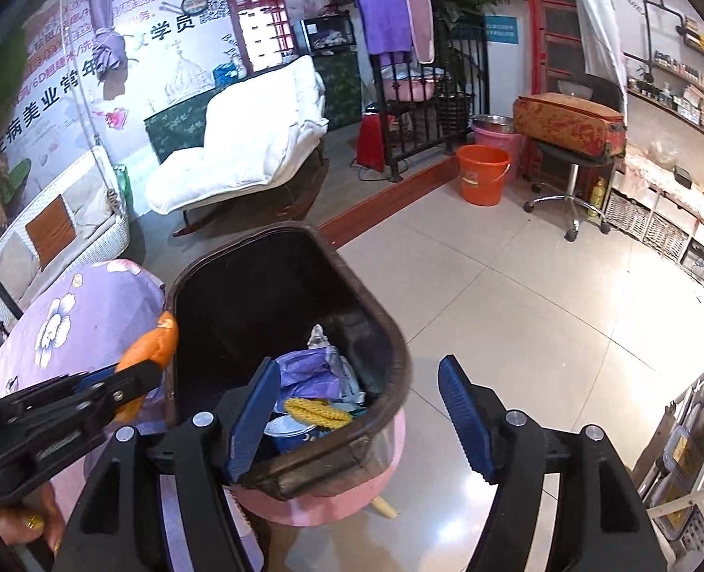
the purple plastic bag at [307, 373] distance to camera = 16 inches
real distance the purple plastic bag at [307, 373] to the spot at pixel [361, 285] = 8 inches
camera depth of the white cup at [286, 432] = 15 inches
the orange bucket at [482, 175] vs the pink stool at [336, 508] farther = the orange bucket
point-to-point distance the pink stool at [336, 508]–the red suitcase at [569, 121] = 55 inches
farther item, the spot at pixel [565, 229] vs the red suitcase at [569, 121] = the spot at pixel [565, 229]
